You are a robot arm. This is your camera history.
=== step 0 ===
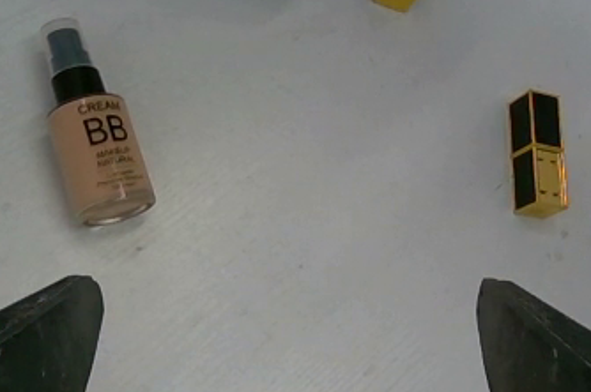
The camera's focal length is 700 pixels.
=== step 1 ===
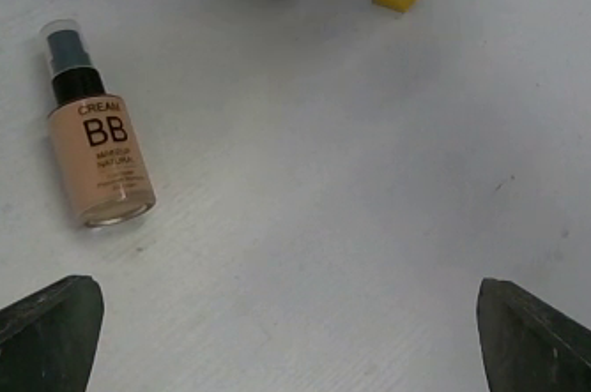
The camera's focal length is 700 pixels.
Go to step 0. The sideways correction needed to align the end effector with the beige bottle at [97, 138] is 88 millimeters left.
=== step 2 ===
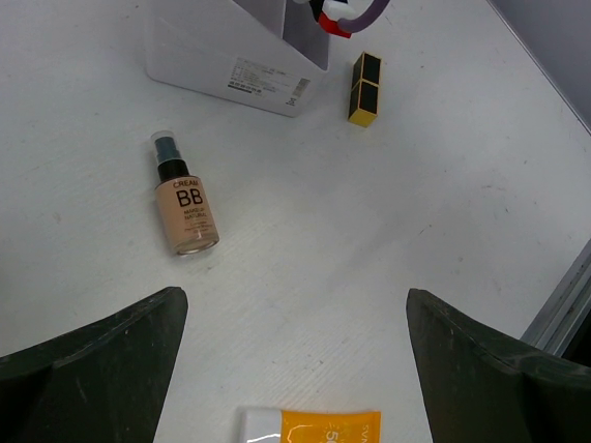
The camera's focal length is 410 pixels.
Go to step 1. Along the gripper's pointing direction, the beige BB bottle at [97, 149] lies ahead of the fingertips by 132 millimeters.
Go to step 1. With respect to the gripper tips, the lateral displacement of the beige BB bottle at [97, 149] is 88 millimeters left.
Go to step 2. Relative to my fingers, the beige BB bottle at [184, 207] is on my left.
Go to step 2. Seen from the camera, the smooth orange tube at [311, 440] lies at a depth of 303 millimeters.
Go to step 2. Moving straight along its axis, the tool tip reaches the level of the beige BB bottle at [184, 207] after 132 millimeters.
